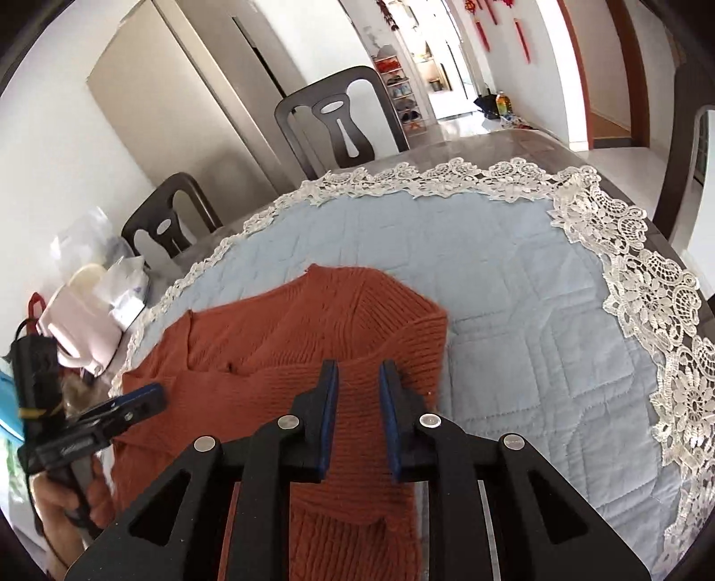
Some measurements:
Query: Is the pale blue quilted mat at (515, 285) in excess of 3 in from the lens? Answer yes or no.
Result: Yes.
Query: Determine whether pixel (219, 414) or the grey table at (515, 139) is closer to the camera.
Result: Closer: pixel (219, 414)
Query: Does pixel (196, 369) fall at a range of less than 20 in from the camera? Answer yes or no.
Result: Yes.
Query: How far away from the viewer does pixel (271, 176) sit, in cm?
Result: Somewhere near 93 cm.
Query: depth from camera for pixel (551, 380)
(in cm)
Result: 11 cm from the camera.
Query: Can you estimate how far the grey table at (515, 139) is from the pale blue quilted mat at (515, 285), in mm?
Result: Somewhere around 280 mm.
